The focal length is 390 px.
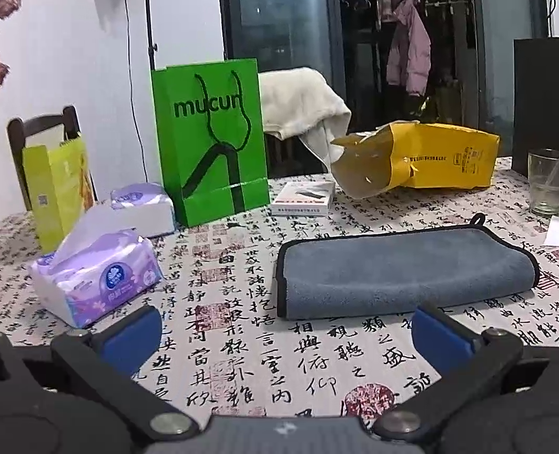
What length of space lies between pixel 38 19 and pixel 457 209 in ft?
4.185

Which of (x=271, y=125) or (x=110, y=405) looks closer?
(x=110, y=405)

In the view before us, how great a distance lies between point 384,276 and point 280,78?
4.206 ft

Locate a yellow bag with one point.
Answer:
(416, 165)

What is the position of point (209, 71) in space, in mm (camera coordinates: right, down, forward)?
(-115, -252, 600)

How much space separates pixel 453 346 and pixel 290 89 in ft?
4.982

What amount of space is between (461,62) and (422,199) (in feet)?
11.211

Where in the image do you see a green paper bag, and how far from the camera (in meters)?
(209,141), 0.635 meters

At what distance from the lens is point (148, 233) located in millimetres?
612

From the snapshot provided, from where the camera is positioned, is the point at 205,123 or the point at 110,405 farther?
the point at 205,123

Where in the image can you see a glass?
[549,181]

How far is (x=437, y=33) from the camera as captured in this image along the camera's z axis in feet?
9.944

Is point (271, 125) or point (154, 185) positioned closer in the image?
point (154, 185)

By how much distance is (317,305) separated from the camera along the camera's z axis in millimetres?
376

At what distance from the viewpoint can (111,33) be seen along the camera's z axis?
1.590m

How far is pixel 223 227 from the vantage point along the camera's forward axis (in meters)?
0.640

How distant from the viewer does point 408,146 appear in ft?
1.908

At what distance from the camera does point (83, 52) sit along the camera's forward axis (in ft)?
4.466

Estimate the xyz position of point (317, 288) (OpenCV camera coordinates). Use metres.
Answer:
(0.038, 0.061, 0.384)

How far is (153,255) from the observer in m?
0.458
